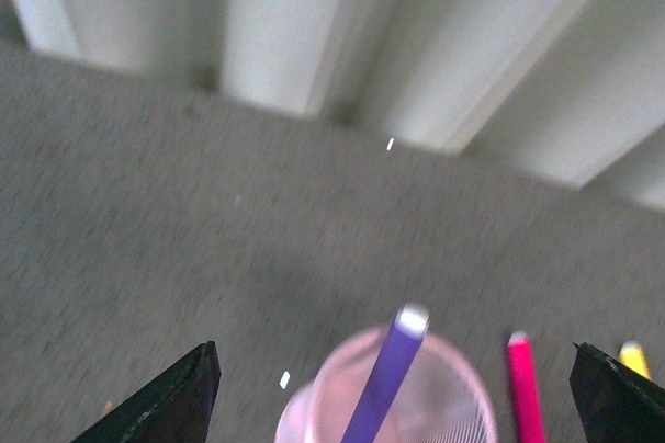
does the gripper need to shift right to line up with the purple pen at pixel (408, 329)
yes

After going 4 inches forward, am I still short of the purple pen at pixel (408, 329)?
no

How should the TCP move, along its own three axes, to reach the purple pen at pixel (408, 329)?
right: 0.6 inches, down: 1.6 inches, forward: 2.6 inches

